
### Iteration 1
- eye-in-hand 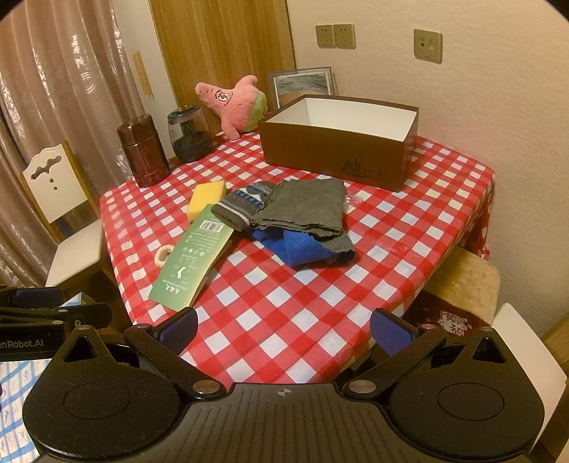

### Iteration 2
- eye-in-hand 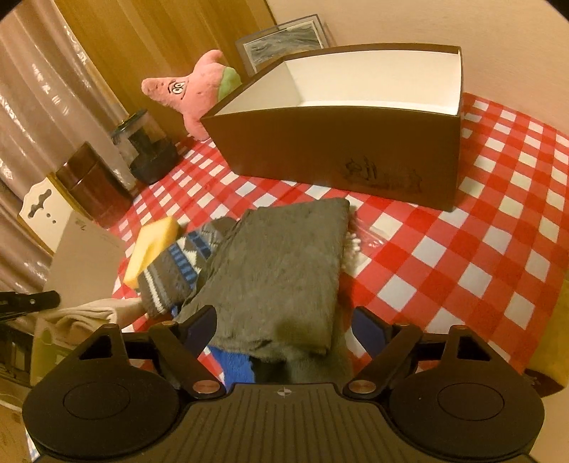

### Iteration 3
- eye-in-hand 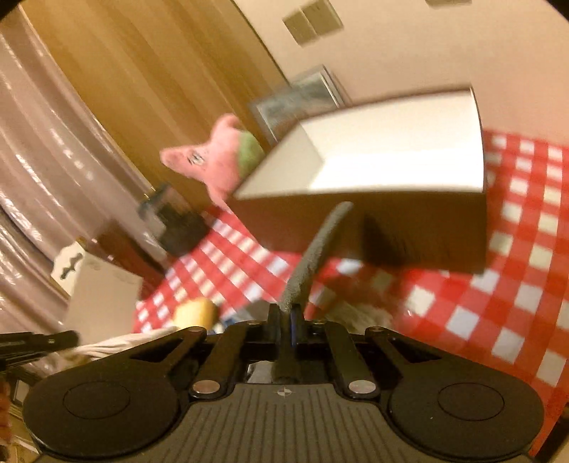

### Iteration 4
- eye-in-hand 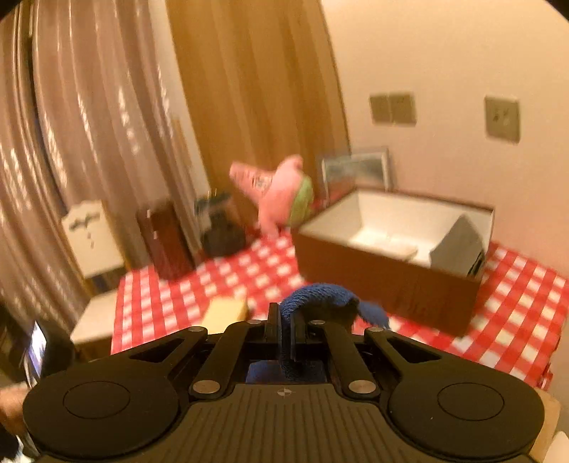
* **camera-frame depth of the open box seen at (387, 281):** 0.38 m
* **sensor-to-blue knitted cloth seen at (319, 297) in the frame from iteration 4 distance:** 0.13 m
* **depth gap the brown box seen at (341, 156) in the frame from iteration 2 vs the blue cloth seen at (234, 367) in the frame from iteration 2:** 0.08 m
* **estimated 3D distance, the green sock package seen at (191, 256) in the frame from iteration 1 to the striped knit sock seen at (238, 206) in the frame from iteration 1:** 0.12 m
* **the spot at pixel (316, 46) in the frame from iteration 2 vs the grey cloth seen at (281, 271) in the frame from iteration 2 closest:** the grey cloth seen at (281, 271) in the frame from iteration 2
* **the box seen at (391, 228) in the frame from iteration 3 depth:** 0.24 m
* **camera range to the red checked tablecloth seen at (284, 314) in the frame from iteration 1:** 0.36 m
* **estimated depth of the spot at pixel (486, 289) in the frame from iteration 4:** 0.38 m
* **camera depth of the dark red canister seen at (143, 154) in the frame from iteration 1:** 0.62 m
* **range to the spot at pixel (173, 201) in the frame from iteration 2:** 0.46 m
